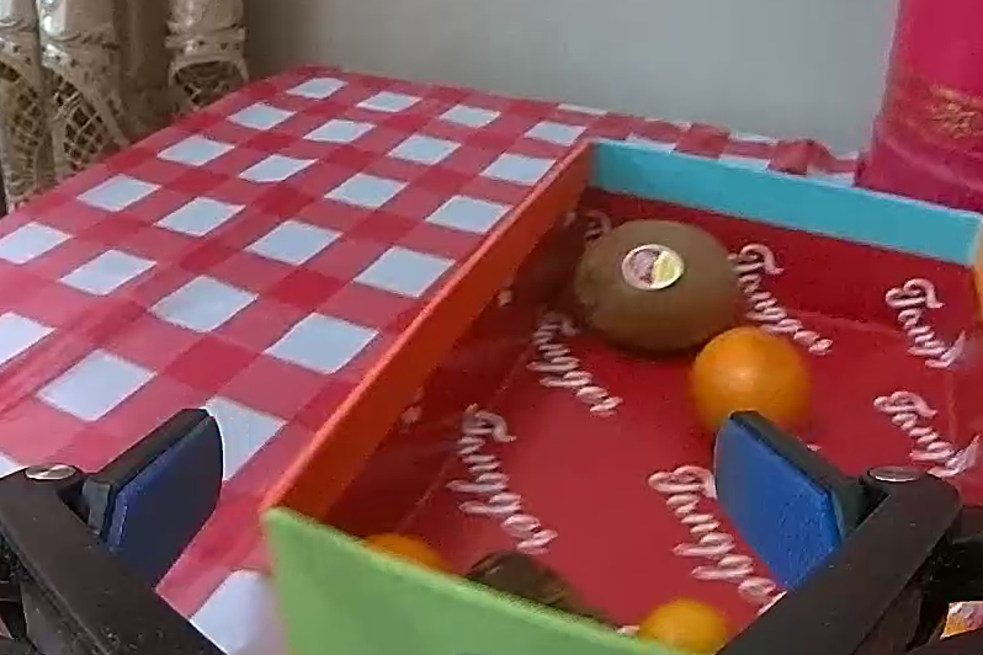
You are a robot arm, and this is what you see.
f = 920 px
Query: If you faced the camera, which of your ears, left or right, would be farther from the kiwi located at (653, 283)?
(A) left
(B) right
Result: B
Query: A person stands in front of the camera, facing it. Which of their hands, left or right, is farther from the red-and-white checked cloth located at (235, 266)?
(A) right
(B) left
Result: B
